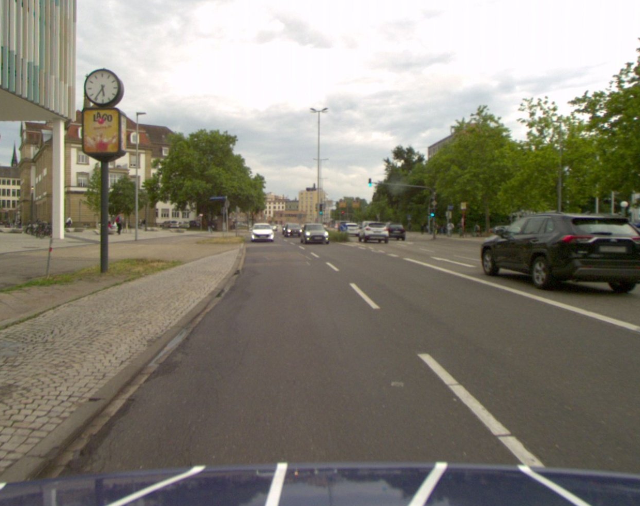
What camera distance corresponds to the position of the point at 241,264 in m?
18.3

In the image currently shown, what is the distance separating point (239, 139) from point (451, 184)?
37589 millimetres

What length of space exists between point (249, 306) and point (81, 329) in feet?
10.4

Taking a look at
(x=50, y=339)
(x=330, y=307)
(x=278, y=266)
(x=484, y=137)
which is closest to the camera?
(x=50, y=339)

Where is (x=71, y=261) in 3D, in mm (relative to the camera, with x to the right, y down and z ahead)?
(-8930, 307, 16120)

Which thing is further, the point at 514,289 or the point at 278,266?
the point at 278,266

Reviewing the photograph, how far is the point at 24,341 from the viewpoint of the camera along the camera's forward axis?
636 cm

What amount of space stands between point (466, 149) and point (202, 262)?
39142 millimetres

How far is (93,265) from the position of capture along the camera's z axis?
15368 mm

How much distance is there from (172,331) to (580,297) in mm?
8737

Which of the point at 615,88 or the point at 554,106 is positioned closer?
the point at 615,88

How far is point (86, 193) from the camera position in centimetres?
7411

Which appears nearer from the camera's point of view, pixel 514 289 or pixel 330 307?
pixel 330 307

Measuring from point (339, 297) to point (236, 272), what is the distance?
6273 mm

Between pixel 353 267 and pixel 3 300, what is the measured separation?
36.6ft

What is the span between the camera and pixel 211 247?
2743 cm

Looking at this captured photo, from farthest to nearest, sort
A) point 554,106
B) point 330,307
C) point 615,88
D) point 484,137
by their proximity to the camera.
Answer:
point 484,137 > point 554,106 > point 615,88 > point 330,307

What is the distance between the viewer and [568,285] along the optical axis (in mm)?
9444

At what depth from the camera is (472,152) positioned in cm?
4812

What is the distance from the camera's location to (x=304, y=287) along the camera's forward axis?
11.9m

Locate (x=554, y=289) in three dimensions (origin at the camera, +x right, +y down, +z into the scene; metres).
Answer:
(4.58, 0.71, 9.80)

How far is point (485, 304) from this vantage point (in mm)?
9437

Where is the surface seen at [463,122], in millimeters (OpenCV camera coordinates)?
(14456, -13385, 48971)
